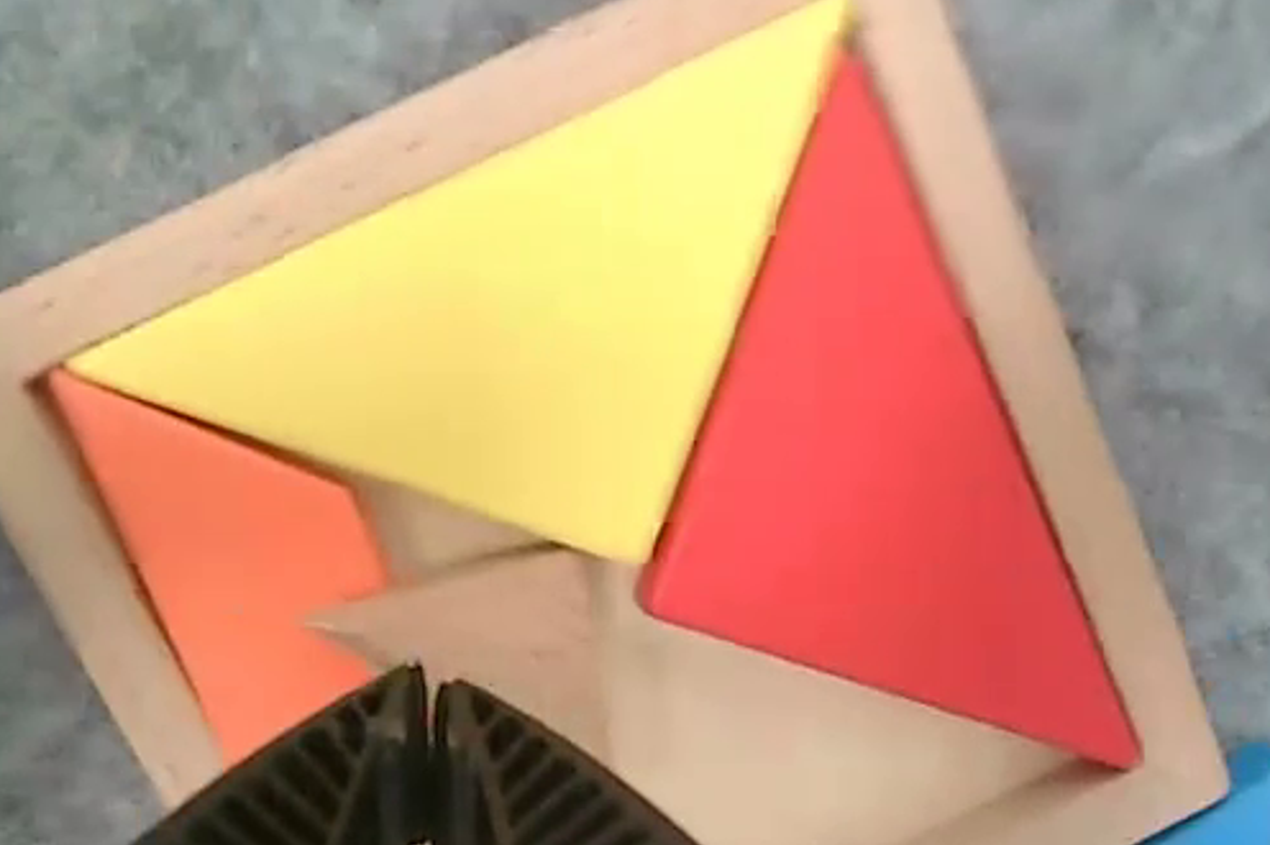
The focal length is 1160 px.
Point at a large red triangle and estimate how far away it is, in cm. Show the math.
Location: (856, 533)
Edge pixels: (661, 538), (1002, 404)
Span in the image = √((1002 − 661)² + (538 − 404)²) = 366 px
True span ≈ 4.3 cm
Distance from the camera = focal length × true span ÷ span in the image = 1160 × 4.3 ÷ 366 = 13.6 cm
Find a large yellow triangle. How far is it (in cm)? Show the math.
Location: (503, 344)
Edge pixels: (455, 178), (638, 560)
Span in the image = √((638 − 455)² + (560 − 178)²) = 424 px
True span ≈ 4.9 cm
Distance from the camera = focal length × true span ÷ span in the image = 1160 × 4.9 ÷ 424 = 13.4 cm
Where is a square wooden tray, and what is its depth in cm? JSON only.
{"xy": [1028, 830], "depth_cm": 14.9}
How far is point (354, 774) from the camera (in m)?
0.106
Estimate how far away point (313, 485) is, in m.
0.135
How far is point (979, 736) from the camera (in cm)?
15.2
